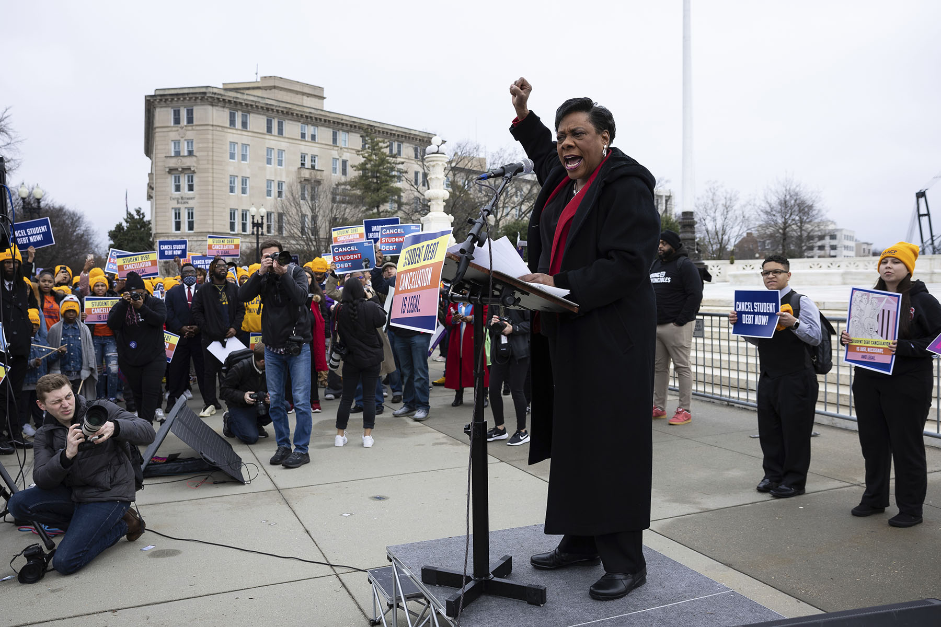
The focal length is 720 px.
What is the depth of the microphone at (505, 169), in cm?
320.5
